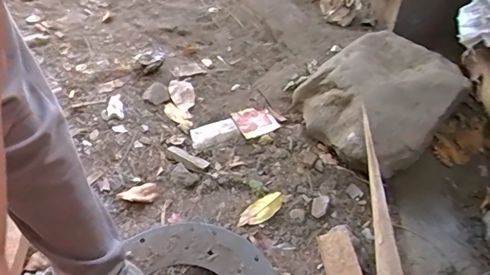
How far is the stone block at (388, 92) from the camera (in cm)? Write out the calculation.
Endpoints: (428, 48), (342, 160)
Actual size ≈ 29.3 cm
Apparent size = √((428 - 342)² + (160 - 48)²) = 141 px
Focal length ≈ 420 px
Distance from the camera = focal length × actual size / apparent size = 420 × 29.3 / 141 = 87.3 cm
